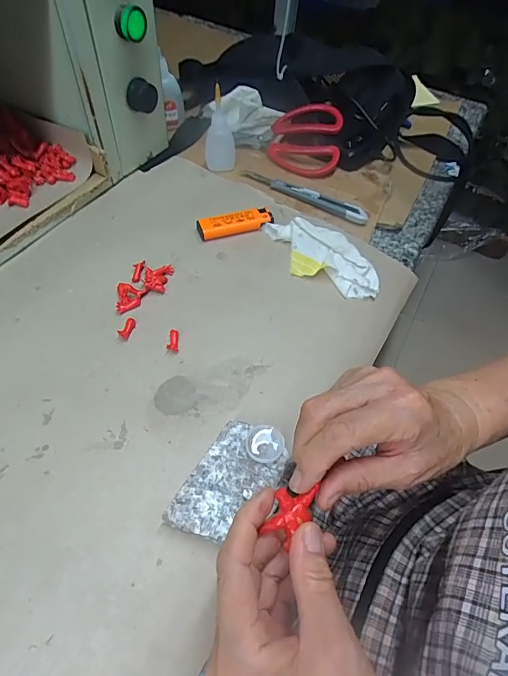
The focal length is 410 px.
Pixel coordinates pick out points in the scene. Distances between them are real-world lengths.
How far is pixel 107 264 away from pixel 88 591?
281 mm

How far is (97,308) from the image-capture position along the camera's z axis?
1.230ft

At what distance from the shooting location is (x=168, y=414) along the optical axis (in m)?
0.321

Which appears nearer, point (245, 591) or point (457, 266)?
point (245, 591)

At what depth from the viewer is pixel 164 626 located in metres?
0.242

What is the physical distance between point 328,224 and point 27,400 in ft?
1.122

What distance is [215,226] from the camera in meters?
0.425

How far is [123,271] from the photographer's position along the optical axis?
0.401 metres

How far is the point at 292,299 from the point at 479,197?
1430 millimetres

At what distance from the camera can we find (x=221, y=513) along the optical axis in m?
0.266

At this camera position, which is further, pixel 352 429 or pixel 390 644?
pixel 390 644

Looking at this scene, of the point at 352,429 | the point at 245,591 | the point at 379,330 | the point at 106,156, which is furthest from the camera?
the point at 106,156

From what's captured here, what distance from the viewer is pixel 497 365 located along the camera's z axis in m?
0.313

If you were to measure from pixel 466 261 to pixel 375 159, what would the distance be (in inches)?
48.49

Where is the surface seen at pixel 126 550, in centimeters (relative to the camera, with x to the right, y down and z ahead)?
(-8.3, 13.8, 26.6)

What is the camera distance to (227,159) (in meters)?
0.499

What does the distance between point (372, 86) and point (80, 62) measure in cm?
36.0

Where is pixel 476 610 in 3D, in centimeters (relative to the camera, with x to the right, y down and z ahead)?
(10.7, 13.2, 19.8)

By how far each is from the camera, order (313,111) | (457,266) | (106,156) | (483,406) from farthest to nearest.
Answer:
(457,266), (313,111), (106,156), (483,406)

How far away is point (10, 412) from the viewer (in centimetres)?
31.5

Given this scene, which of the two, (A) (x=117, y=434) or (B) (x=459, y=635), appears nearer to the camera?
(B) (x=459, y=635)

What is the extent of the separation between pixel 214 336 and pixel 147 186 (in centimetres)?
23.5

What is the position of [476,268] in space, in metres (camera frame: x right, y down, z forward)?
(0.846, -0.264, 1.560)
